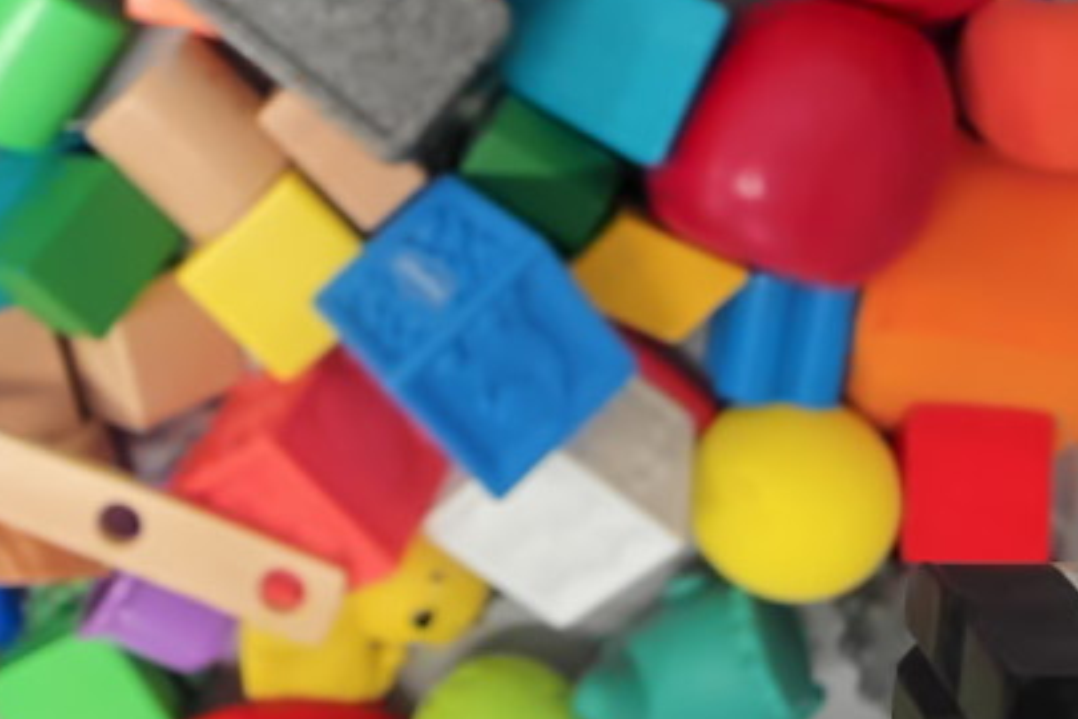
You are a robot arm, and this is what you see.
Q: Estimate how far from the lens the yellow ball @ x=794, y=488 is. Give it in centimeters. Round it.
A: approx. 40 centimeters
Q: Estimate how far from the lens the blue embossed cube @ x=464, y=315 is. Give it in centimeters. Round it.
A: approx. 34 centimeters
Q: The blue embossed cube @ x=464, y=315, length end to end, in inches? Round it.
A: approx. 3 inches
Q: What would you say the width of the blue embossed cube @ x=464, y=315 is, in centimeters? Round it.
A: approx. 5 centimeters
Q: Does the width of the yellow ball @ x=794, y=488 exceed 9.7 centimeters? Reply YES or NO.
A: NO
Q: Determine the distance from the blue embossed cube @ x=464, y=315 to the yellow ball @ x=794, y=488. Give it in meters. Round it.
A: approx. 0.12 meters
